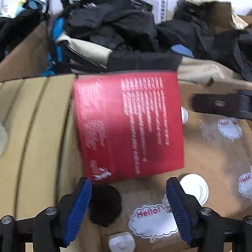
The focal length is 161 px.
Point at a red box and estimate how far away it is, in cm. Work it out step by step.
Pixel: (129, 127)
Edges: (124, 72), (134, 178)
Size in pixels = √((134 − 124)² + (178 − 72)²) = 106 px
Real size ≈ 10.2 cm
Distance = focal length × real size / size in pixels = 161 × 10.2 / 106 = 15.5 cm
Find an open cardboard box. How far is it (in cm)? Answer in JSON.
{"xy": [220, 156], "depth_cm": 21.4}
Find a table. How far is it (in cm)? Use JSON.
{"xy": [10, 181], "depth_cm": 16.7}
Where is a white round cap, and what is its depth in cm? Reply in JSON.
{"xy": [195, 188], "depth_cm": 17.0}
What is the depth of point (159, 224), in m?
0.161
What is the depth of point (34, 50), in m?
0.399
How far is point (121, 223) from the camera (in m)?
0.160
